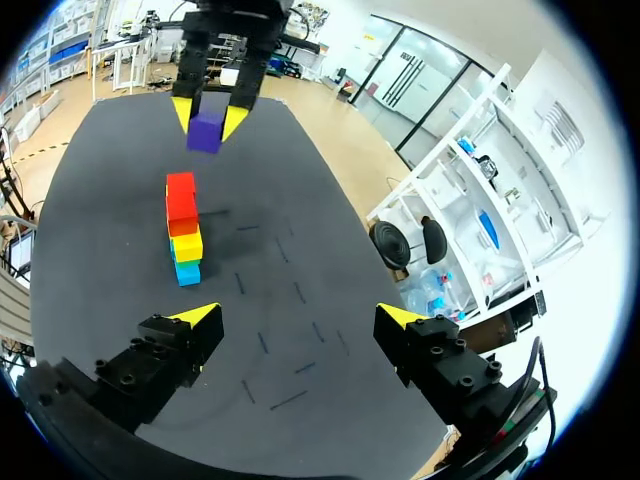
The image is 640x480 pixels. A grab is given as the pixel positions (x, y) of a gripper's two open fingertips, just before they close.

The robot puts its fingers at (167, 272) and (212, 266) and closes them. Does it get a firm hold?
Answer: No

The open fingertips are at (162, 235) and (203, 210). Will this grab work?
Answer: Yes

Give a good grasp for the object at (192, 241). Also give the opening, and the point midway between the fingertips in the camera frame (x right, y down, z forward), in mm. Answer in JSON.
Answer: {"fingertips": [[159, 224], [205, 219]], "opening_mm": 53, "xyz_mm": [-132, -12, 198]}

